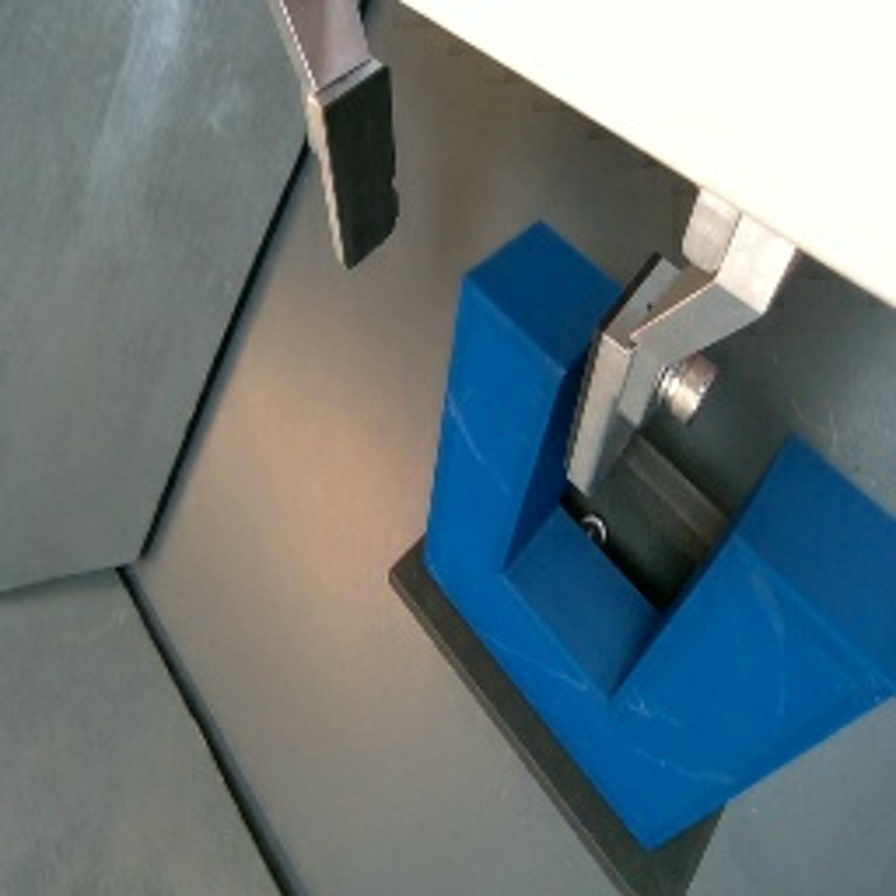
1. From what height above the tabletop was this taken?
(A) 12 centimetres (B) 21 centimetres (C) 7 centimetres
(B) 21 centimetres
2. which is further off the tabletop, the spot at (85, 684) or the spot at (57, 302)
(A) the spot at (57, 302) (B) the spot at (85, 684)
(A) the spot at (57, 302)
